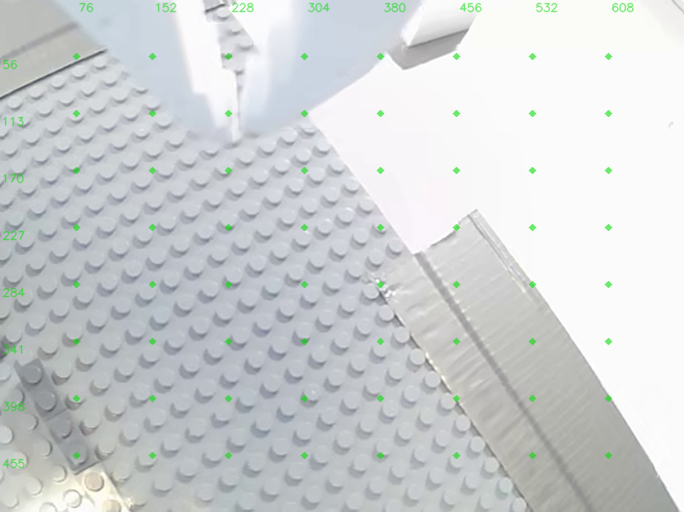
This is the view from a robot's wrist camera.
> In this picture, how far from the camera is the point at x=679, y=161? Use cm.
27.7
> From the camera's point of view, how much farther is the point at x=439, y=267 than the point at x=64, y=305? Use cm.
3.6
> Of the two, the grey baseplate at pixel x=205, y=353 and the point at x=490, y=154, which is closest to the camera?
grey baseplate at pixel x=205, y=353
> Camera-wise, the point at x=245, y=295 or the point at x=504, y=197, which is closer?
point at x=245, y=295
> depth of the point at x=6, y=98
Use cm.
21.2
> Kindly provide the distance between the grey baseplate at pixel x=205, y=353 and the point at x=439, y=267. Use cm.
7.8
